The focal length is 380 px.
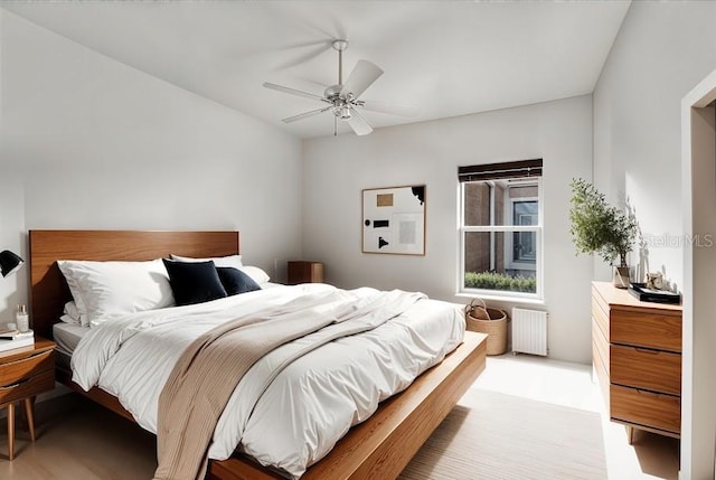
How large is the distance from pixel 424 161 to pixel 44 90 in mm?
3601

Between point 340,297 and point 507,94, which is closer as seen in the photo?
point 340,297

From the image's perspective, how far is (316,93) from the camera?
3.80 m

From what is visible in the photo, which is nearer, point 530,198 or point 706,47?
point 706,47

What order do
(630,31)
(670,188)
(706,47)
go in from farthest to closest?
(630,31) → (670,188) → (706,47)

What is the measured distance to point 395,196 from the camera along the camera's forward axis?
4.84 metres

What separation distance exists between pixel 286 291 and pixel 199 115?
6.79ft

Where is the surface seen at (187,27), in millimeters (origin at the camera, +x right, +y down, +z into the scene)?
(-1192, -1486, 2672)

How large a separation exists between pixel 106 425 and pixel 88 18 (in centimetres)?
275

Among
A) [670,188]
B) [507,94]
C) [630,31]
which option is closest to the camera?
[670,188]

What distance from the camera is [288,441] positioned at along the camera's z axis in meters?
1.42

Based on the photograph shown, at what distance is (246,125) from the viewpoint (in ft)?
14.7

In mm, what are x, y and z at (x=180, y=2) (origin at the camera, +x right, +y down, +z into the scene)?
(-1113, -1489, 2400)

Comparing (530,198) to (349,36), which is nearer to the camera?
(349,36)

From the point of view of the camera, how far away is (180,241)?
3.65 metres

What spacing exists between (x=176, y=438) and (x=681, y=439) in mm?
2274

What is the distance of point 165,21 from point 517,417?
367cm

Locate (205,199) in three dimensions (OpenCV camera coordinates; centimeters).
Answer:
(-161, -42, 402)

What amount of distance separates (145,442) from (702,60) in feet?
11.3

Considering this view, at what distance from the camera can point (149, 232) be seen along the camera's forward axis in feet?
11.0

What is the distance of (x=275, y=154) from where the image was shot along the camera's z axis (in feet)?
16.4

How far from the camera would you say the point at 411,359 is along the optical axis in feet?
7.39

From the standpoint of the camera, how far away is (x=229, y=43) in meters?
2.87
